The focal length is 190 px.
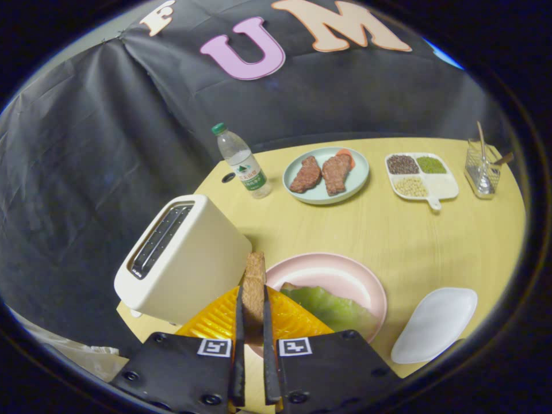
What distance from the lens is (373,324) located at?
168 millimetres

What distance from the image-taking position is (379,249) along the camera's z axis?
264mm

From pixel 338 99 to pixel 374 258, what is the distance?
54.0 cm

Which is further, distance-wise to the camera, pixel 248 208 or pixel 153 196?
pixel 153 196

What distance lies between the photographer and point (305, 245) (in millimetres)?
328

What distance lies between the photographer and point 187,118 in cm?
70.7

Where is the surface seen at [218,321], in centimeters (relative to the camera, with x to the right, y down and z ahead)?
(-2.9, 7.1, 8.1)

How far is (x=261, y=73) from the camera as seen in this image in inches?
19.01

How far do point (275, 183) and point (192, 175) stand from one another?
21.36 inches

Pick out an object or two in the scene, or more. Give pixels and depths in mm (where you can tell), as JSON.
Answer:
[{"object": "empty white oval tray", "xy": [434, 324]}, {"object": "cream white toaster", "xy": [182, 256], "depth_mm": 212}, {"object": "light green leafy greens", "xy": [332, 307]}, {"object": "green cap", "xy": [218, 128], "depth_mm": 354}, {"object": "pale yellow wooden desk", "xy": [401, 230], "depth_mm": 269}, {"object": "round pink plate", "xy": [337, 269], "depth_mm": 254}]

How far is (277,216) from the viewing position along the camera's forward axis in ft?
1.345

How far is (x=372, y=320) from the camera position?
0.172 meters

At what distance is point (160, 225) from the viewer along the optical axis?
248 mm

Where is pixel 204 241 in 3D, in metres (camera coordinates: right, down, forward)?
(-0.099, 0.055, 0.248)

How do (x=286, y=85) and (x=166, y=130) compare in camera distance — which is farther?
(x=166, y=130)

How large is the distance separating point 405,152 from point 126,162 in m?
1.002

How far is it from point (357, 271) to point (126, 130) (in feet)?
3.162

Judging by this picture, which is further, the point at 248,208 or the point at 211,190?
the point at 211,190
